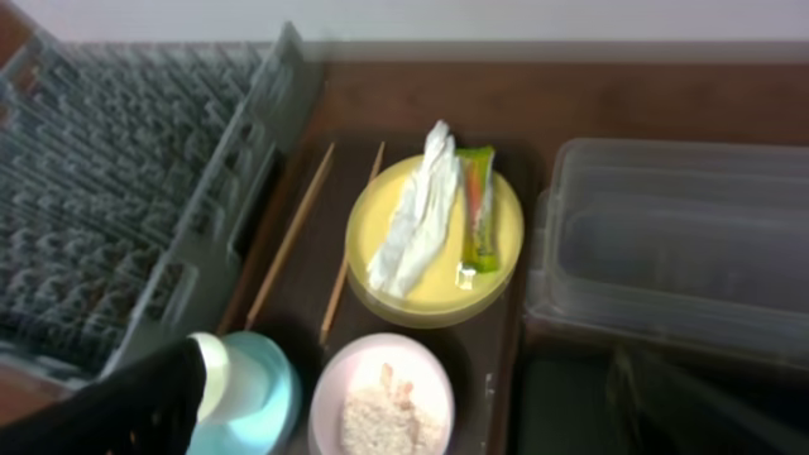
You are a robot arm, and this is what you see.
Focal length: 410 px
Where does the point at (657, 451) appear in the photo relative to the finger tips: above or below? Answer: Below.
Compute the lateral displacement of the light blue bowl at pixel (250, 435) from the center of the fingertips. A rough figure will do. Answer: Left: 13 cm.
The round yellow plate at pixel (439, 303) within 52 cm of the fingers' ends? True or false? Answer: True.
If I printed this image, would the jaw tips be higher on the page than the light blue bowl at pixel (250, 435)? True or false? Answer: True.
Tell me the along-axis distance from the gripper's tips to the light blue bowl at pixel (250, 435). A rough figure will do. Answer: Approximately 17 cm.
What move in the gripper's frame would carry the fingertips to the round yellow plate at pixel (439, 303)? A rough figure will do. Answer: Right: 4 cm; down: 17 cm; forward: 27 cm.
